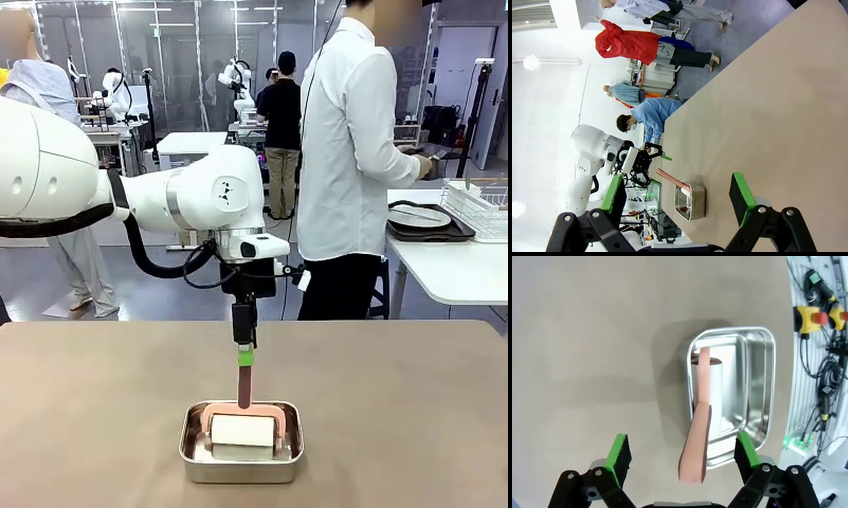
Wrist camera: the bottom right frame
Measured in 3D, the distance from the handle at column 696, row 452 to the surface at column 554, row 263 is 27.1 cm.
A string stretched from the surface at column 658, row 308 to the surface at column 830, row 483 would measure 65.5 cm.
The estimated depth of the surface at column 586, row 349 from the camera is 21.0 cm.
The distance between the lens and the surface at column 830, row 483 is 39.7 cm.
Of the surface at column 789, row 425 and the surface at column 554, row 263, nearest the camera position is the surface at column 554, row 263.
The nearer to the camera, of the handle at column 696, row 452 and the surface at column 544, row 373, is the handle at column 696, row 452.
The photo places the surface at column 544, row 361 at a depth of 19.5 cm.
